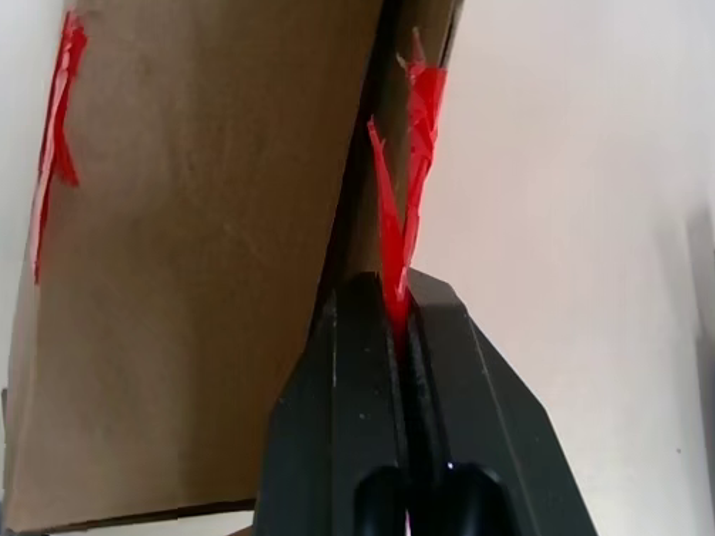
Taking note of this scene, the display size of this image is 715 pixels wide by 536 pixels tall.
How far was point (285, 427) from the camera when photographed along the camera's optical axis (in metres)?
0.06

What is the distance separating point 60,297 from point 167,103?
0.139 ft

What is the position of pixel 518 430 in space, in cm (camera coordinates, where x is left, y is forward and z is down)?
(-1.8, 6.4, 1.8)

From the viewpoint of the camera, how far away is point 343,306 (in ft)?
0.24

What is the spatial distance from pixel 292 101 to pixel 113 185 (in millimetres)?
41

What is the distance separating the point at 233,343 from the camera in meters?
0.11

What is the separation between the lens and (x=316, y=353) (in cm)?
6.8

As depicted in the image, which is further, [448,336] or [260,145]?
[260,145]

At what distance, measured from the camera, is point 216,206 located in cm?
11.4

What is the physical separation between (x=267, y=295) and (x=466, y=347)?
5.6 centimetres

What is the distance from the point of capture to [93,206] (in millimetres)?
103

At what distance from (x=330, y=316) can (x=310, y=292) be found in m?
0.05

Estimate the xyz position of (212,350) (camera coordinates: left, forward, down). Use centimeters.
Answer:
(2.9, 11.0, 1.6)

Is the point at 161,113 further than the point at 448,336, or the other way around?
the point at 161,113

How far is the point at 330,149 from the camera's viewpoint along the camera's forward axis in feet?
0.40

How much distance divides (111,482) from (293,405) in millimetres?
57

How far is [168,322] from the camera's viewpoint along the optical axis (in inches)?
4.26

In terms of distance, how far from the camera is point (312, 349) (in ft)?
0.23

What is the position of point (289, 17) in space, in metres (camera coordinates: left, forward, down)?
(0.015, 0.119, -0.055)
